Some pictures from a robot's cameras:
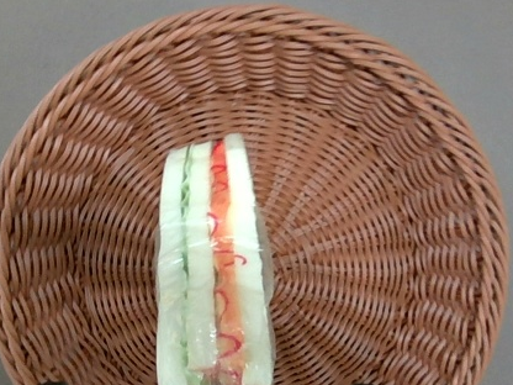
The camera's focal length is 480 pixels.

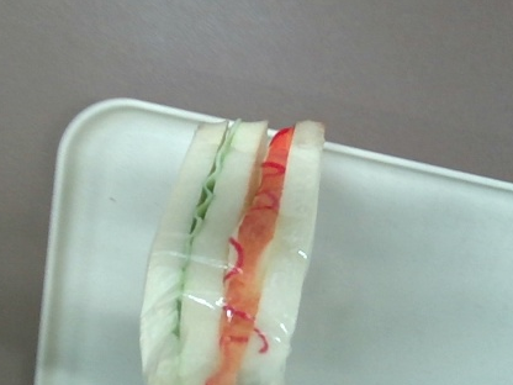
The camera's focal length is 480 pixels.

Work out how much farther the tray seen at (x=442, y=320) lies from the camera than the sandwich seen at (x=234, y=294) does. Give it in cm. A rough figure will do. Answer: 12
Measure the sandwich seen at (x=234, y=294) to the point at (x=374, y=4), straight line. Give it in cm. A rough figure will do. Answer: 16
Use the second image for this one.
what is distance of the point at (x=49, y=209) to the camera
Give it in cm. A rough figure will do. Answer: 25
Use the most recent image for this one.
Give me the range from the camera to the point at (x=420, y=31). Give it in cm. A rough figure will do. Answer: 23
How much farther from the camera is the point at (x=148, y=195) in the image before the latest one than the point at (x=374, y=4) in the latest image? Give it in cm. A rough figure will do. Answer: 7
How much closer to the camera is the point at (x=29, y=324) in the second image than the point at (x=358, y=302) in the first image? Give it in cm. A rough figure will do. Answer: 4
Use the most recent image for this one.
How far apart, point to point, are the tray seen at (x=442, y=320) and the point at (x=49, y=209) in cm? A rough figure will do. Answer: 22
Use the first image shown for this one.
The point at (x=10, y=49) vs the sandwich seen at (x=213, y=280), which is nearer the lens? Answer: sandwich seen at (x=213, y=280)
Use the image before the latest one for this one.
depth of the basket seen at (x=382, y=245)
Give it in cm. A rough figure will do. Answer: 30
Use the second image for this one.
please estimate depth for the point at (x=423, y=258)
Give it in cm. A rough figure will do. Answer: 25
